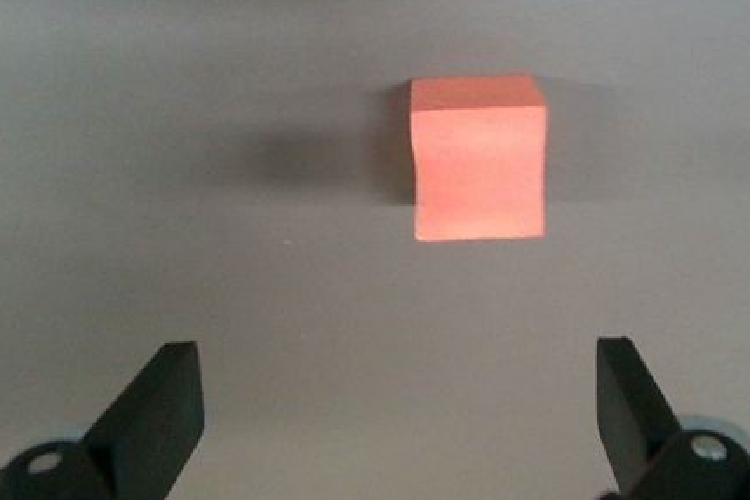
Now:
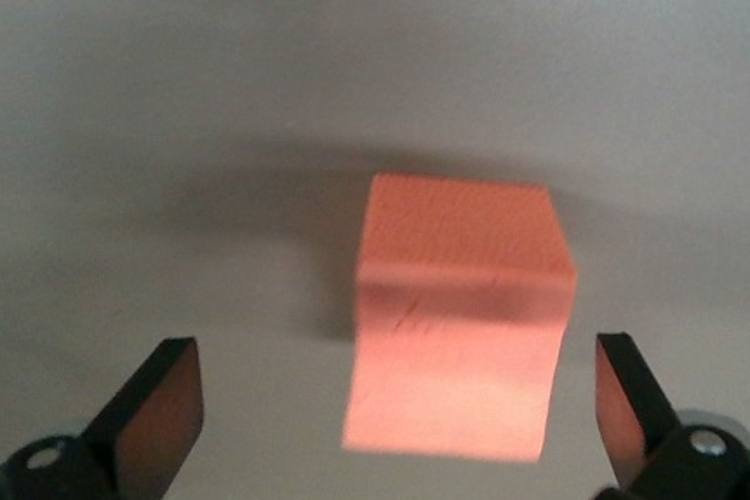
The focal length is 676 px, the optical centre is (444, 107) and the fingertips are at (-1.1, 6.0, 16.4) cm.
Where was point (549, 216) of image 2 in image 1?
[533, 88]
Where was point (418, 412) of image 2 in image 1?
[461, 210]
